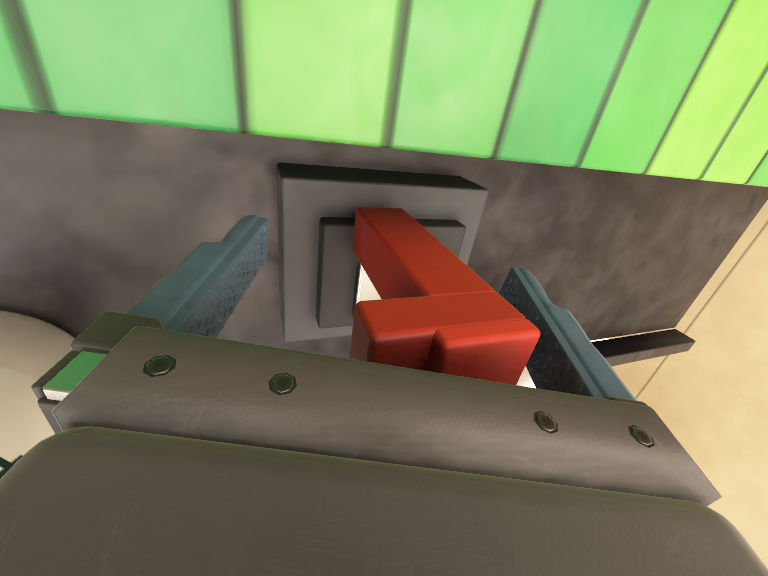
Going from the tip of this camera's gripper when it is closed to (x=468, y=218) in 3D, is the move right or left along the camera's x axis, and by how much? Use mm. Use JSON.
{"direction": "right", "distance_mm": 53}

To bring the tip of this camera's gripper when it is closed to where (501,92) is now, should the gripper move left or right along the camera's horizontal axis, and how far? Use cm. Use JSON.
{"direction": "right", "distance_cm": 4.3}

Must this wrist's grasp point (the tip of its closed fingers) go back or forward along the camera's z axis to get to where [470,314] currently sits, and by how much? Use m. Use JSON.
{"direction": "back", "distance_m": 0.053}

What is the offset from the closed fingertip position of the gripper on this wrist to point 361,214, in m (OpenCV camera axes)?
(-0.014, -0.025, 0.015)

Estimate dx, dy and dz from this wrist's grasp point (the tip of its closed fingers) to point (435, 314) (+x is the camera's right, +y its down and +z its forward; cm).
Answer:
(1.2, 2.0, -5.6)

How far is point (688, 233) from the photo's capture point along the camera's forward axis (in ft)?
1.236

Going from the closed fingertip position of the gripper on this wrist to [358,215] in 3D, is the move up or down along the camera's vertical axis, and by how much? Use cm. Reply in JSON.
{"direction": "up", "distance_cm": 2.6}

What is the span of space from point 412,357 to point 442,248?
0.207 feet

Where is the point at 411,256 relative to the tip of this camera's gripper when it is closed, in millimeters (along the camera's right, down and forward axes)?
(8, 0, -23)

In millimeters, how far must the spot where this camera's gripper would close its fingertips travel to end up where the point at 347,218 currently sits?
50

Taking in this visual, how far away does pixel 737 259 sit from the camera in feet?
3.317

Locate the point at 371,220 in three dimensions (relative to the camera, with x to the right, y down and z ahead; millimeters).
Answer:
(-6, -33, 159)

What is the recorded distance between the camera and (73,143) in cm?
16.3

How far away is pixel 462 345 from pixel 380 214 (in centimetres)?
9.9

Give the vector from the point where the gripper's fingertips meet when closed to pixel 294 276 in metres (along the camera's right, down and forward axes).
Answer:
(-0.057, 0.005, 0.046)

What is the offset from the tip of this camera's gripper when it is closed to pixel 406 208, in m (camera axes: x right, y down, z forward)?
(0.011, -0.036, 0.047)

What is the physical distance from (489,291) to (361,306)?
4.7cm

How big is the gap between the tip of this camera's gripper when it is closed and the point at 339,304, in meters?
0.063

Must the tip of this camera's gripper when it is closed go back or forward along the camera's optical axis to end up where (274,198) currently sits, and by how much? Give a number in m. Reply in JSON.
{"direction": "forward", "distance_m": 0.055}

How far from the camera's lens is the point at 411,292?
4.56 inches
